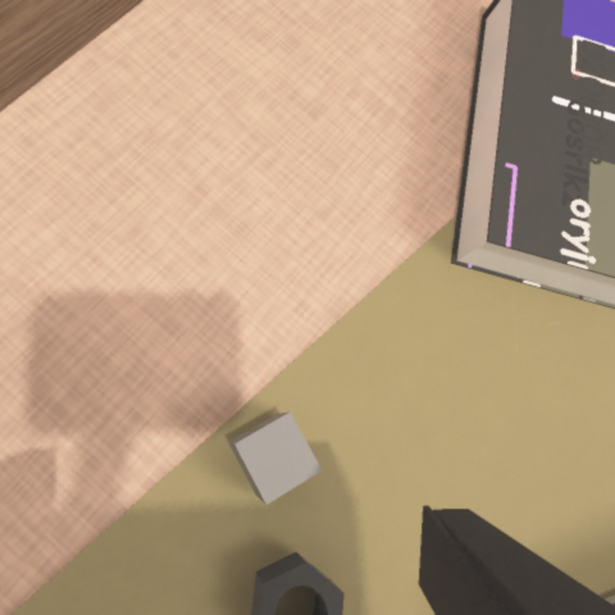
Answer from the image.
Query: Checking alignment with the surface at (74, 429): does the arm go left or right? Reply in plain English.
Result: Compared with the jaws, the surface at (74, 429) is off to the left.
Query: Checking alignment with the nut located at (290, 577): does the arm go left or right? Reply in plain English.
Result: Compared with the jaws, the nut located at (290, 577) is off to the right.
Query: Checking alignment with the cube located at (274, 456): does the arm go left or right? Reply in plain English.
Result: Compared with the jaws, the cube located at (274, 456) is off to the right.
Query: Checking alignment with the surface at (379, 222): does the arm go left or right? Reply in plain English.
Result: Compared with the jaws, the surface at (379, 222) is off to the right.
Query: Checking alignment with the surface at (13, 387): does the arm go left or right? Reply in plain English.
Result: Compared with the jaws, the surface at (13, 387) is off to the left.
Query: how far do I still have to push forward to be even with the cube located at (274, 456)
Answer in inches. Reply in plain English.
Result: Only counting the approach direction, the cube located at (274, 456) is forward of the fingertip plane by 2.2 in.
